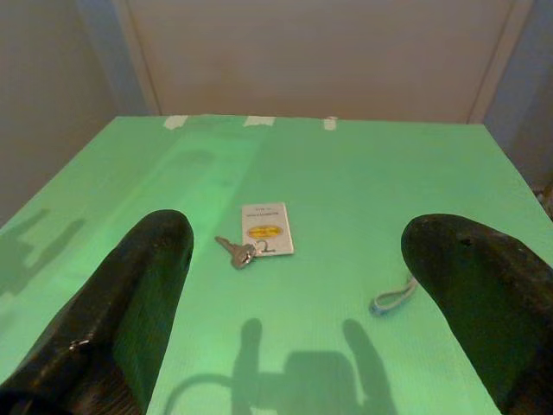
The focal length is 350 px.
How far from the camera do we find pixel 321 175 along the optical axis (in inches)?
17.34

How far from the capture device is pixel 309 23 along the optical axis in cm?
82.0

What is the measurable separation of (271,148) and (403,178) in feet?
0.60

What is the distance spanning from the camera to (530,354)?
6.2 centimetres

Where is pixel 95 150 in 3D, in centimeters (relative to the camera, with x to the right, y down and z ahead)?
(-25.4, -7.8, 49.5)

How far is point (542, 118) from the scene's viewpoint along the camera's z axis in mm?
879

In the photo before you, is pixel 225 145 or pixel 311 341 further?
pixel 225 145

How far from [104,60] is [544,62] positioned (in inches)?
43.66

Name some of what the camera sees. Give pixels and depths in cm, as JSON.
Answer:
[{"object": "tagged key", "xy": [259, 239], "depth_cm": 35.6}]

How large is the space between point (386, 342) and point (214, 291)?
5.98 inches

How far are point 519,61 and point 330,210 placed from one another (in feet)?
2.46

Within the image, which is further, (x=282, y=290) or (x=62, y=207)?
(x=62, y=207)

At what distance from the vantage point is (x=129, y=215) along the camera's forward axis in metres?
0.38

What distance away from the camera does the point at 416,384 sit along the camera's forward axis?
0.833 ft

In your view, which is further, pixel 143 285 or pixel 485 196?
pixel 485 196

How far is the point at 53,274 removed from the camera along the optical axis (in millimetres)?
327

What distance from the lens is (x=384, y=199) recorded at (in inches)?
16.00

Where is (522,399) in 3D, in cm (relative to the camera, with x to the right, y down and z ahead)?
(4.7, 3.7, 6.6)
